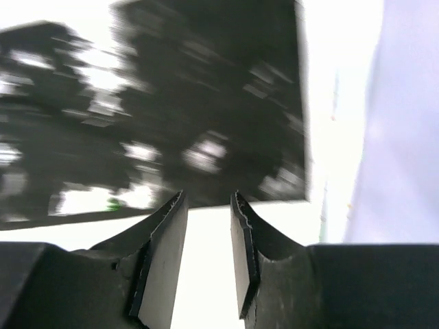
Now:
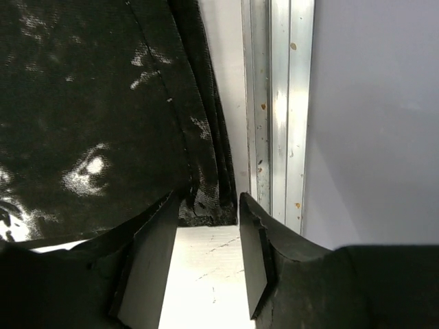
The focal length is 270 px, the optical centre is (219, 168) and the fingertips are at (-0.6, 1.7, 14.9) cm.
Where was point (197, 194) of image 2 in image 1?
[280, 170]
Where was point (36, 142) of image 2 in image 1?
[168, 127]
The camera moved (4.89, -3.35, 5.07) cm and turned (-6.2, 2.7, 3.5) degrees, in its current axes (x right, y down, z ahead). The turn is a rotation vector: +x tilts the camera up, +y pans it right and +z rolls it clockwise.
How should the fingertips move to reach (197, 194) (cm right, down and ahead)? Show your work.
Same point in image 1: (280, 170)
Lens distortion: small
With the camera's turn undone = (280, 170) rotated by (6.2, -2.7, -3.5) degrees = (266, 137)
Shift in x = 266 - 197 = 69 px
Pixels from centre = 266 - 219 = 47 px
Depth = (focal length × move right - pixels from centre × move ahead) / shift = (270 × 4.89 - 47 × 5.07) / 69 = (1320.3 - 238.29) / 69 = 1082.01 / 69 = 15.7 cm
Right of the camera = (x - centre x) × depth / focal length = (197 - 219) × 15.7 / 270 = -1.3 cm
Down from the camera = (y - centre y) × depth / focal length = (194 - 168) × 15.7 / 270 = 1.5 cm
Offset = (right, down, depth) - fingertips = (-1.3, 1.5, 15.7) - (-0.6, 1.7, 14.9) = (-0.7, -0.2, 0.8) cm
Between the fingers? maybe
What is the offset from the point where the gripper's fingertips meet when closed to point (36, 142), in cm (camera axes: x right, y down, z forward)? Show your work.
Same point in image 1: (168, 127)
Lens distortion: small
With the camera's turn undone = (168, 127) rotated by (6.2, -2.7, -3.5) degrees = (150, 100)
Shift in x = 150 - 36 = 114 px
Pixels from centre = 150 - 219 = -69 px
Depth = (focal length × move right - pixels from centre × move ahead) / shift = (270 × 4.89 - (-69) × 5.07) / 114 = (1320.3 - (-349.83)) / 114 = 1670.13 / 114 = 14.7 cm
Right of the camera ≈ -10.2 cm
Down from the camera ≈ -1.5 cm
Offset = (right, down, depth) - fingertips = (-10.2, -1.5, 14.7) - (-0.6, 1.7, 14.9) = (-9.6, -3.2, -0.2) cm
Between the fingers? no
